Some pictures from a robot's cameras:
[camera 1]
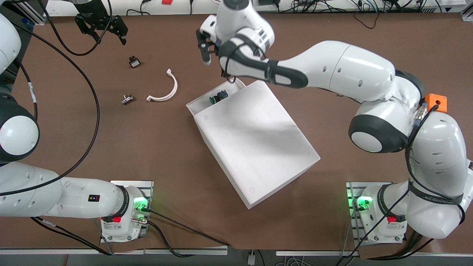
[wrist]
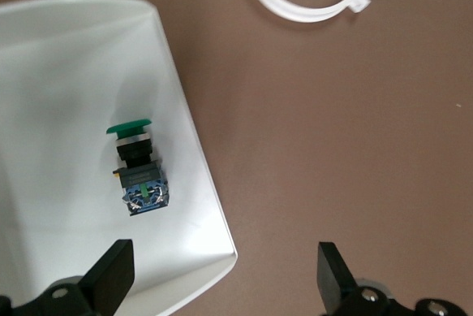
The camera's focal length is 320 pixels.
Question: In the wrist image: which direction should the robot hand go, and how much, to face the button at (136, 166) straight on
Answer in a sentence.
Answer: Lining up the fingers on the button at (136, 166) means moving them 3.4 inches to the left and 0.7 inches up.

